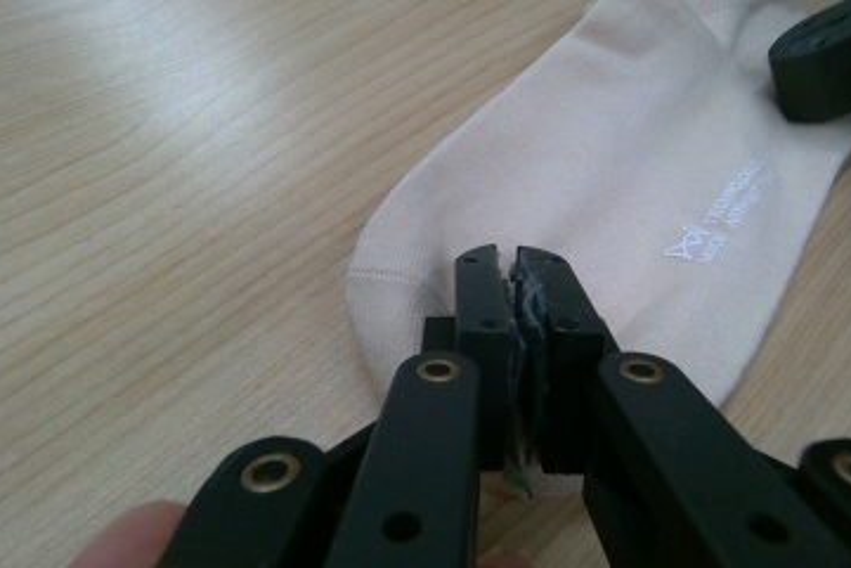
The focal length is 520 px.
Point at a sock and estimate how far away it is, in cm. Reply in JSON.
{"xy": [615, 178], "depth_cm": 13.7}
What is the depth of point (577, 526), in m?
0.094
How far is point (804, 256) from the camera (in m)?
0.130
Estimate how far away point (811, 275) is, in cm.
12.7
